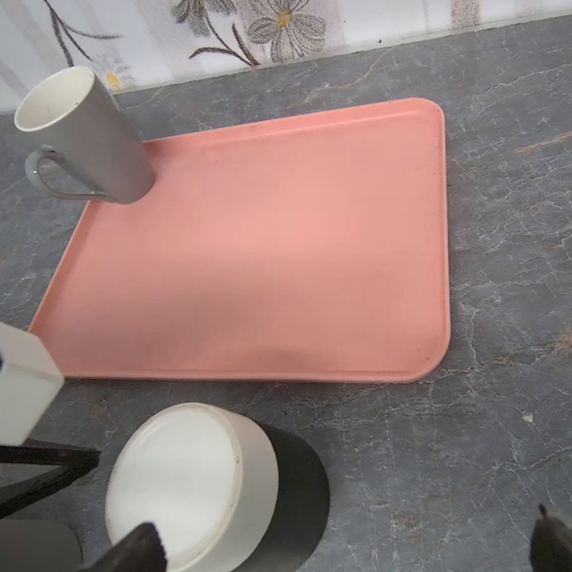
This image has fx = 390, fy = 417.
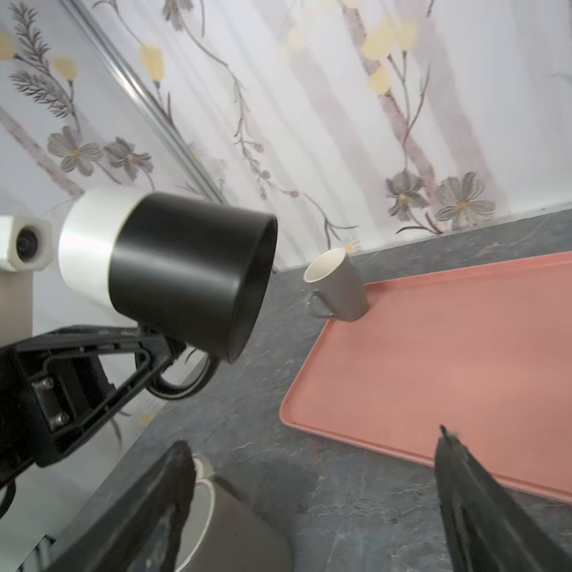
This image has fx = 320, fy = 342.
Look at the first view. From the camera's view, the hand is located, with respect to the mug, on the right.
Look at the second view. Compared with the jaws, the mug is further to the left in the image.
